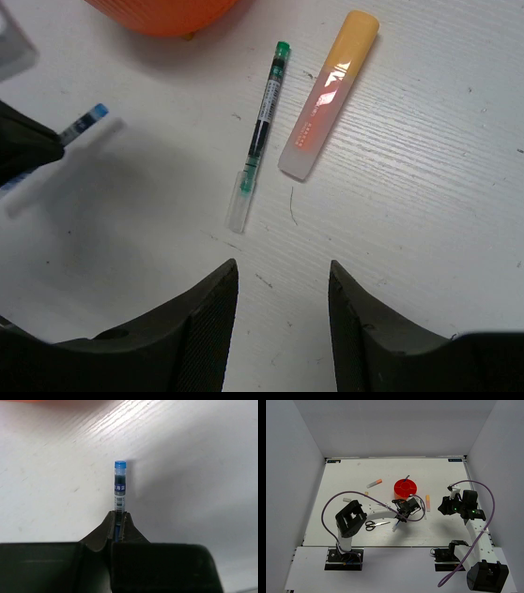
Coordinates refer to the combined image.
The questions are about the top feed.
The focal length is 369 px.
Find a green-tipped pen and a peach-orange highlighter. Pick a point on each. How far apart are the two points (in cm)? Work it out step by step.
Green-tipped pen: at (259, 138), depth ≈ 26.8 cm
Peach-orange highlighter: at (329, 95), depth ≈ 25.1 cm
Offset across the image ≈ 5.5 cm
Depth offset = 26.8 − 25.1 = 1.7 cm
Distance = √(offset across the image² + depth offset²) = √(5.5² + 1.7²) = 5.8 cm
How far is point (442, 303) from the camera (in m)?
0.248
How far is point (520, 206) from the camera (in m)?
0.237
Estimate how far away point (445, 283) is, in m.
0.248
